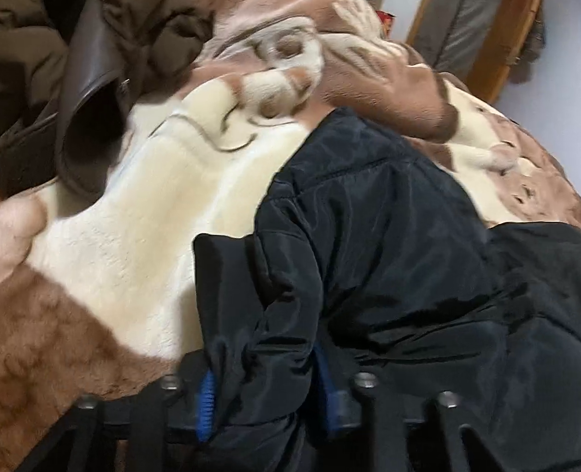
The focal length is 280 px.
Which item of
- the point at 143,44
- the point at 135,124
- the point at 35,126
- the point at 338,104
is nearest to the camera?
the point at 35,126

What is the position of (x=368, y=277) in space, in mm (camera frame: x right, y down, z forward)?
(38, 20, 133)

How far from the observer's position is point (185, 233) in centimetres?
18.6

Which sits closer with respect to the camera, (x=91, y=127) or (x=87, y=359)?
(x=87, y=359)

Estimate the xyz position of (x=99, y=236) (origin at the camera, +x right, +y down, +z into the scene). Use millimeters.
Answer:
(-128, -2, 161)

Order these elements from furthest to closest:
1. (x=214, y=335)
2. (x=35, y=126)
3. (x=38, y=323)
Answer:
(x=35, y=126)
(x=38, y=323)
(x=214, y=335)

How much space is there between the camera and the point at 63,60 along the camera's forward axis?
15.8 centimetres

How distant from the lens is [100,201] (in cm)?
17.1

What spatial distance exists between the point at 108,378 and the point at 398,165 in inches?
8.15

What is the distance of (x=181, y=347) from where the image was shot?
145 millimetres

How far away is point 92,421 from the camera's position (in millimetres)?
48

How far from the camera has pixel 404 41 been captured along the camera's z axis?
1965mm

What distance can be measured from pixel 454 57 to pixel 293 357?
325.6 centimetres

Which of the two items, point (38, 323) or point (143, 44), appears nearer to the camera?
point (38, 323)

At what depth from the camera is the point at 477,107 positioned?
535 mm

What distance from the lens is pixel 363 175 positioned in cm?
13.7

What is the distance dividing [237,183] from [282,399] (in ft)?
0.582

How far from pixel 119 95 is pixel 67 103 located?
52 millimetres

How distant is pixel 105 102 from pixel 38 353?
194 millimetres

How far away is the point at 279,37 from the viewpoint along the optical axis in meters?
0.340

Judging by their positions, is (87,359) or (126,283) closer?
(87,359)

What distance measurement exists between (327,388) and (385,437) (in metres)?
0.025

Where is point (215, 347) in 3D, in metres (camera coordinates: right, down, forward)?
(-0.025, 0.038, 0.090)
